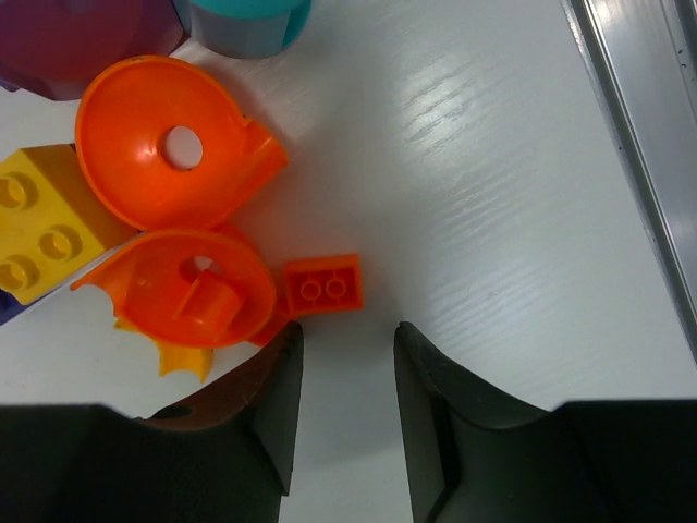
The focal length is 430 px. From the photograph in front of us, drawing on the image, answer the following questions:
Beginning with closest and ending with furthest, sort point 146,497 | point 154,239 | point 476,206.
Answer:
1. point 146,497
2. point 154,239
3. point 476,206

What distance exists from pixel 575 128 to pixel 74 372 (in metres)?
0.191

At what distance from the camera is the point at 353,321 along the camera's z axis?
150 millimetres

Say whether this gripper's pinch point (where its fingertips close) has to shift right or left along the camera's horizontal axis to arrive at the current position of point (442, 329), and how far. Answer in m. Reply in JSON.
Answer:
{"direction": "right", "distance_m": 0.033}

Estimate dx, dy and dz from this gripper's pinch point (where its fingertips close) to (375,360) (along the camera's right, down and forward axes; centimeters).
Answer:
(1.0, 1.1, 0.6)

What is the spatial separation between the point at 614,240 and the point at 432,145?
69mm

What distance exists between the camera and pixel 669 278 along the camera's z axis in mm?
162

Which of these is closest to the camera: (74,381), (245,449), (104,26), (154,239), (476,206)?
(245,449)

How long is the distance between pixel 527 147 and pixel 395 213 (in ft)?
0.146

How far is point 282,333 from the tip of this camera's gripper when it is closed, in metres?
0.028

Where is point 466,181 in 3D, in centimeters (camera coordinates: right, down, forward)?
(3.5, -2.6, 13.3)

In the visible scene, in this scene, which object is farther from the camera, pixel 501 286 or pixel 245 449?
pixel 501 286

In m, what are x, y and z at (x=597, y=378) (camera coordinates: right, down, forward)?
(0.090, 0.042, 0.158)

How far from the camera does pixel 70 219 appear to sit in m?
0.110

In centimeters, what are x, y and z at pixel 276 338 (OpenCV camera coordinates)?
(-2.3, 2.1, 12.5)

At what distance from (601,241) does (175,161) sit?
137 mm

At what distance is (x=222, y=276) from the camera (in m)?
0.132

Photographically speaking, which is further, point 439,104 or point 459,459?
point 439,104

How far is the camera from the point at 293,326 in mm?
136

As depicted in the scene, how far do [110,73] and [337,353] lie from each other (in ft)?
0.355

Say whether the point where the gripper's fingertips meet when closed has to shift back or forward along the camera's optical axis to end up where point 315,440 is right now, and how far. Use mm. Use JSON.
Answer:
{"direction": "forward", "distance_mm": 18}

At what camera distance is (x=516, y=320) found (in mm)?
150

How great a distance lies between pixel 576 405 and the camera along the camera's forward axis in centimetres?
3.6

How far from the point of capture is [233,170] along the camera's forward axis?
4.74 inches

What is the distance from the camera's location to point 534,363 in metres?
0.155

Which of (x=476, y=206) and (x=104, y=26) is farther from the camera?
(x=476, y=206)

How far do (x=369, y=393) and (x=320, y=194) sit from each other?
3.00 inches
